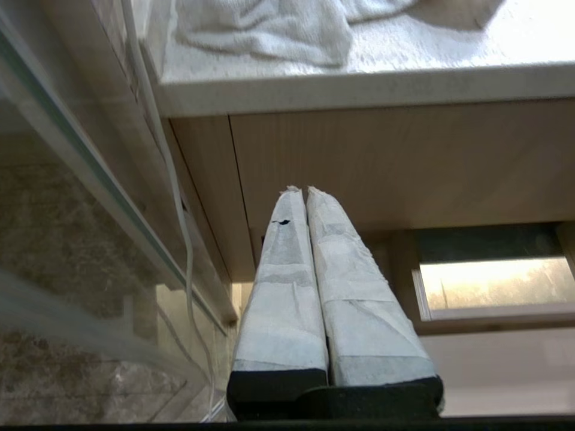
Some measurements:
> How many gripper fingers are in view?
Two fingers
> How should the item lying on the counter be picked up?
Pinch a fold and lift gently
> What is the distance between the camera and the spot at pixel column 429, row 41?
About 33.5 centimetres.
> What's the length of the vector from the spot at pixel column 459, row 200 to the wood-grain panel seen at column 426, row 161?
The distance is about 14.0 centimetres.
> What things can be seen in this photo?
A white cloth on a pale speckled countertop, wood-grain panels, a white cable, a glass panel, an opening in the woodwork and two tape-wrapped gripper fingers.
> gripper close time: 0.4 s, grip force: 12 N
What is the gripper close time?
0.4 s
> Given the wood-grain panel seen at column 426, row 161 and the spot at pixel column 48, row 370, return the one farther from the camera.
Probably the spot at pixel column 48, row 370.
